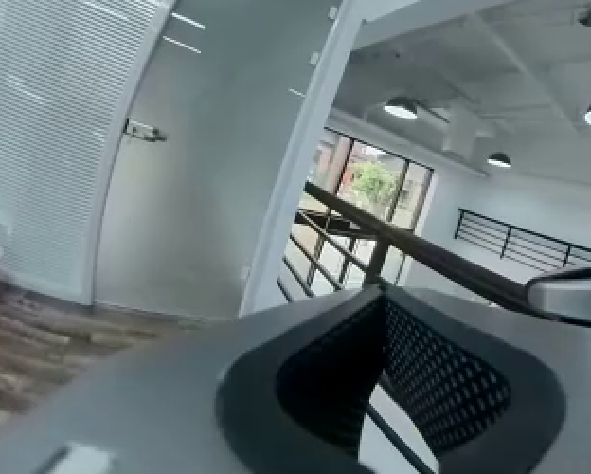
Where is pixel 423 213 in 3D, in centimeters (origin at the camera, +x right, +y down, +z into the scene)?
(302.3, -46.9, 645.2)

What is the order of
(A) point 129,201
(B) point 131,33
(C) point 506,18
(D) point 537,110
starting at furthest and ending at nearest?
(D) point 537,110, (C) point 506,18, (A) point 129,201, (B) point 131,33

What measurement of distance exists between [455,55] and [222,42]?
149.96 inches

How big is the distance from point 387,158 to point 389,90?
1550mm

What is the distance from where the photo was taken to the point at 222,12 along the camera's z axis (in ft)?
4.128

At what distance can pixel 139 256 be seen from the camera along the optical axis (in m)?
1.637

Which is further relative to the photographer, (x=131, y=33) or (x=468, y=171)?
(x=468, y=171)

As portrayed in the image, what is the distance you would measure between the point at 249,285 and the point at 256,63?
1.315 metres

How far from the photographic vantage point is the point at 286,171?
1.688 meters

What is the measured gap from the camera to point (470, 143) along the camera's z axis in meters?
3.933

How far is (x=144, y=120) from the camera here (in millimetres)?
1384

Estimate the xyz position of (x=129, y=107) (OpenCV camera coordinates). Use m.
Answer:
(-0.864, -0.581, 1.326)

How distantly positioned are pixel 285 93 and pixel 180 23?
0.683m

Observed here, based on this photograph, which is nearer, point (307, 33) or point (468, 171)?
point (307, 33)

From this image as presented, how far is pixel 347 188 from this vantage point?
5827 millimetres

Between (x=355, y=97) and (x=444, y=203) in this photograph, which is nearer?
(x=355, y=97)

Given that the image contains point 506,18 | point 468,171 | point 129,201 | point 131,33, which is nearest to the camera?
point 131,33

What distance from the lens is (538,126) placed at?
438.0 cm

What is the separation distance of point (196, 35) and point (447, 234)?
6985mm

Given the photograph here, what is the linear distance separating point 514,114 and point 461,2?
4712mm

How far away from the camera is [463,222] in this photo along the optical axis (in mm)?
6428

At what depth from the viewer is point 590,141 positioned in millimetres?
3529

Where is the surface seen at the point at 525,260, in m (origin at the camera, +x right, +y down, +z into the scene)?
(4.849, 0.833, 5.078)
